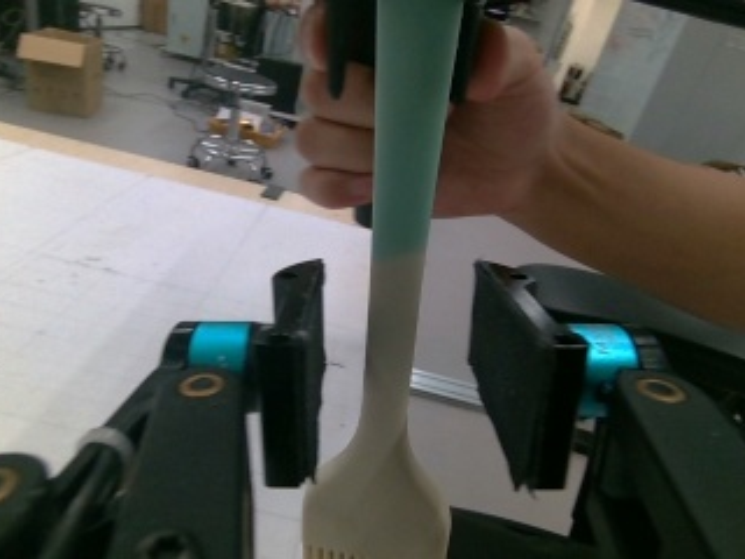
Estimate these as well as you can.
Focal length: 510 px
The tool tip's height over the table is 14 cm.
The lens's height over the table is 20 cm.
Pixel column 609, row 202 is 14 cm above the table.
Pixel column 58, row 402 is 0 cm above the table.
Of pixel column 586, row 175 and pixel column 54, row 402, pixel column 54, row 402 is lower.
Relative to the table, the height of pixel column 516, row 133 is 16 cm.
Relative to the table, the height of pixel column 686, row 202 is 15 cm.
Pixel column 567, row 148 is 16 cm above the table.
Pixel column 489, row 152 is 15 cm above the table.
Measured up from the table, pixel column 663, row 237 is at 13 cm.
